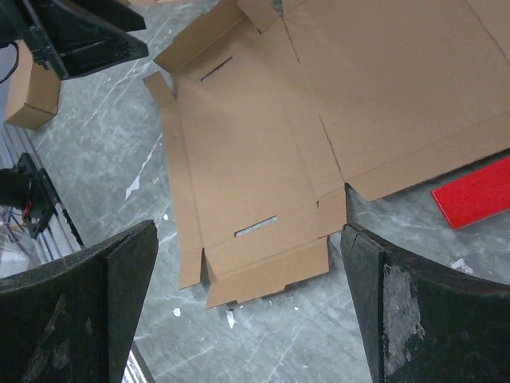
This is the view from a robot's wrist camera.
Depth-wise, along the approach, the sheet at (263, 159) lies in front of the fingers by thirteen centimetres.
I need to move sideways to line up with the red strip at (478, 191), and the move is fourteen centimetres right.
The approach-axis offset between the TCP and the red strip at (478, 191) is four centimetres.
